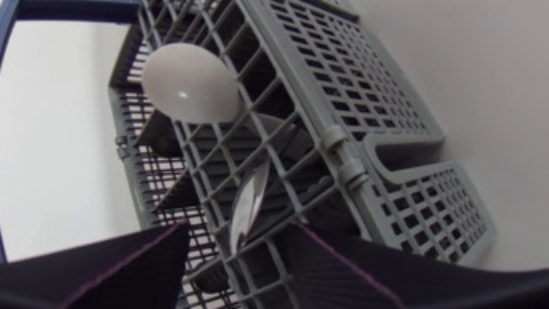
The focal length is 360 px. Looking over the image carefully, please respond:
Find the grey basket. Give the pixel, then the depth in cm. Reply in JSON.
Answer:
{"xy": [383, 87], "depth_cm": 17.3}

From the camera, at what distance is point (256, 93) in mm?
139

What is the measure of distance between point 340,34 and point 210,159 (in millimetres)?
94

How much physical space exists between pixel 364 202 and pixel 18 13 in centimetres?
18.6

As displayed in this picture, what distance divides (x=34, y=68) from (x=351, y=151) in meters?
0.684

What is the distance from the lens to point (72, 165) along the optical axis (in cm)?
58.8

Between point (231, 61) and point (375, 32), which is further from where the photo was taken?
point (375, 32)

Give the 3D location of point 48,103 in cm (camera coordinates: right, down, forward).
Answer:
(-41.9, -9.3, 57.9)

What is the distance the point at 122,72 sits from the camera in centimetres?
24.2

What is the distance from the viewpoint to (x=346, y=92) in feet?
0.475

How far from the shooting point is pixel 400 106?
172 mm

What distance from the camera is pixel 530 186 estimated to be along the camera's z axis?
0.516 ft

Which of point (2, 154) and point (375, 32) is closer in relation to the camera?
point (375, 32)

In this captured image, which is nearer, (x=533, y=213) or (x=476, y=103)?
(x=533, y=213)

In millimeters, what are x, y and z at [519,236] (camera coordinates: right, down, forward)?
(133, 45, 161)

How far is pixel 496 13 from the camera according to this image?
164 mm

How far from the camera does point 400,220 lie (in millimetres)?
110

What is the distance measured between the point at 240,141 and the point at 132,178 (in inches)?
4.60
